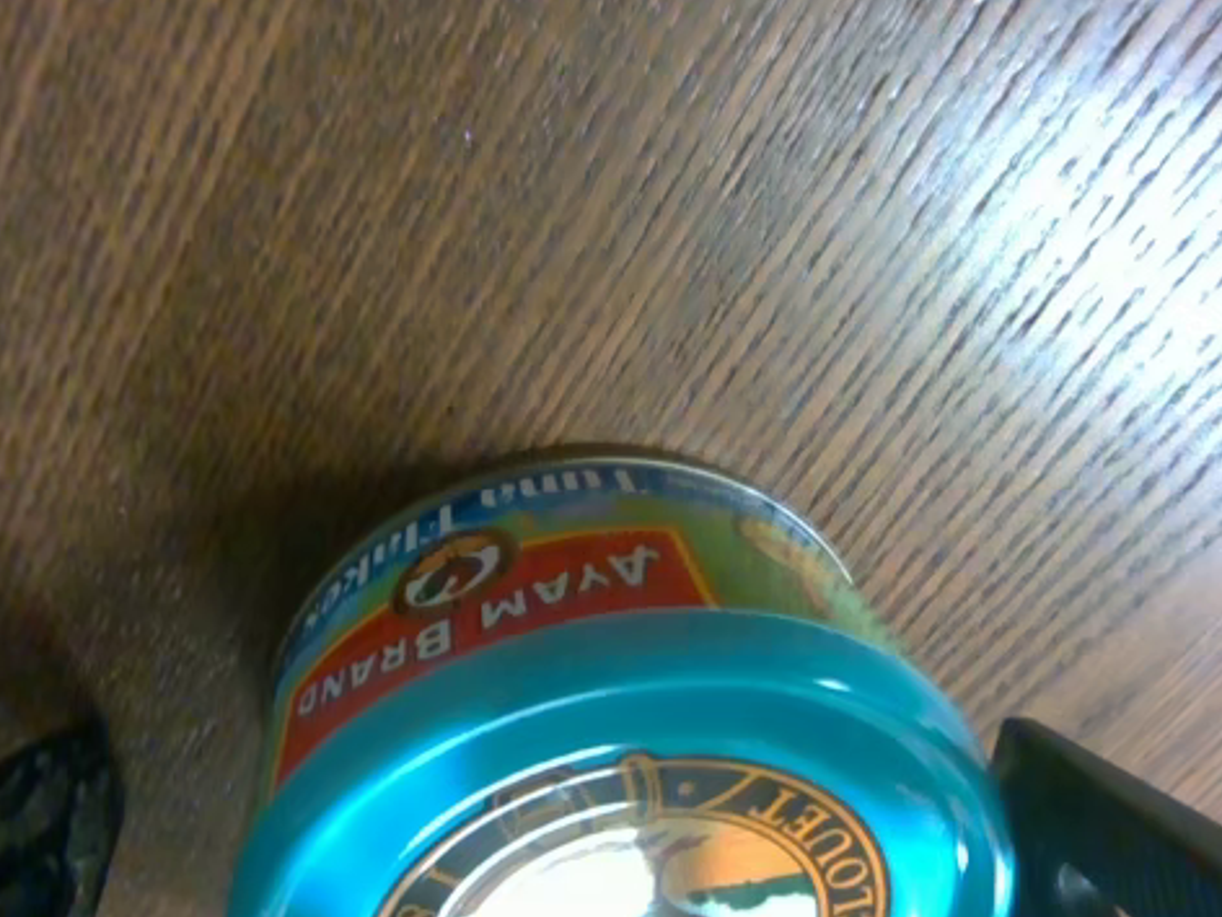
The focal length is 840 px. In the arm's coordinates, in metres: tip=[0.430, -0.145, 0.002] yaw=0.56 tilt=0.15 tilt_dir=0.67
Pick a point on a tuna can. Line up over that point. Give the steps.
Tuna can: at (612, 731)
Where the gripper would land: (544, 706)
Offset right in the image ≈ 0.002 m
Offset up in the image ≈ 0.025 m (measured parallel to the ground, though from here the point appears below the landing spot)
Image right, in the arm's axes = (cos(yaw), sin(yaw)) = (cos(0.56), sin(0.56)) = (0.847, 0.531)
Image up, in the arm's axes = (-sin(yaw), cos(yaw)) = (-0.531, 0.847)
Move = offset right * image right + offset up * image up = 0.002 * (0.847, 0.531) + 0.025 * (-0.531, 0.847) = (-0.012, 0.022) m
Target = tip + move = (0.430, -0.145) + (-0.012, 0.022) = (0.418, -0.123) m
Length of the move = sqrt((-0.012)^2 + 0.022^2) = 0.025 m
Lined up before the move (within 0.02 m)? 0.025 >= 0.02, so no
